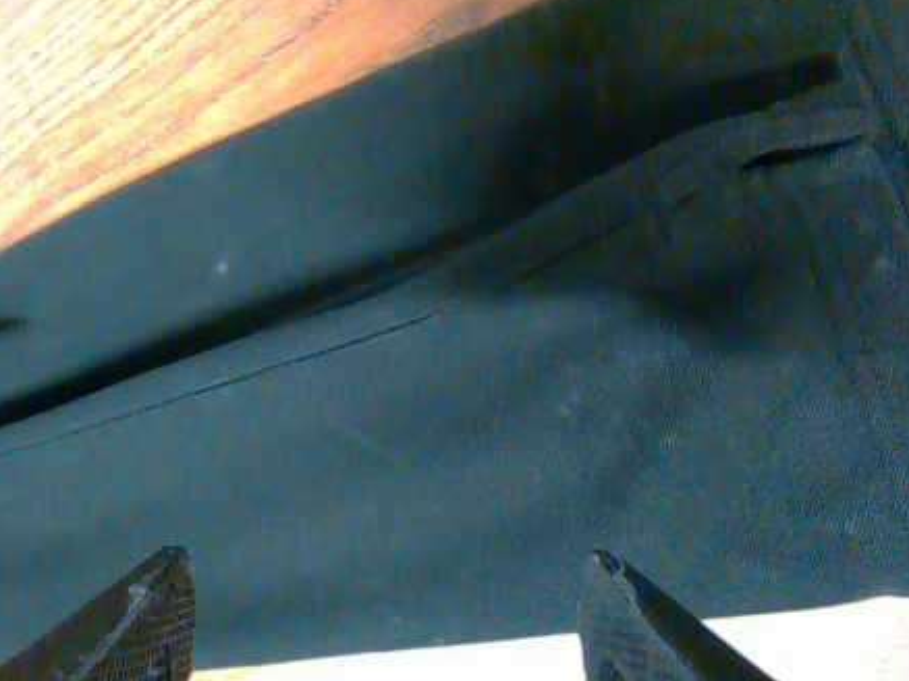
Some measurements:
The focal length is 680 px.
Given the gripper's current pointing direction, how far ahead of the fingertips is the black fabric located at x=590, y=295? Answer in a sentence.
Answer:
Along the tool axis, the black fabric located at x=590, y=295 sits beyond the tool tip by 10.8 cm.
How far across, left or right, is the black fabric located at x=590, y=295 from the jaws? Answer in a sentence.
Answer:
The lateral shift required before the jaws line up with the black fabric located at x=590, y=295 is 5.6 cm to the right.
